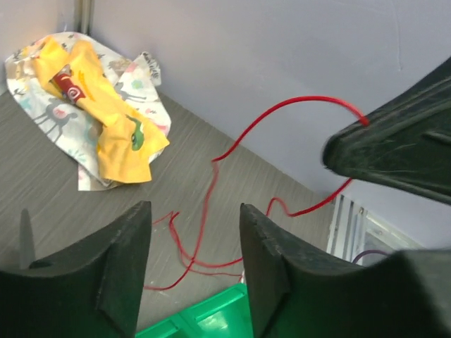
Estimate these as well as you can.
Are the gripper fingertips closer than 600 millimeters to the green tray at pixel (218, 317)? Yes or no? yes
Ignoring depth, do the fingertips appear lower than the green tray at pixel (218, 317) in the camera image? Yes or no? no
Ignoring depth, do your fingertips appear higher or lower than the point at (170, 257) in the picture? higher
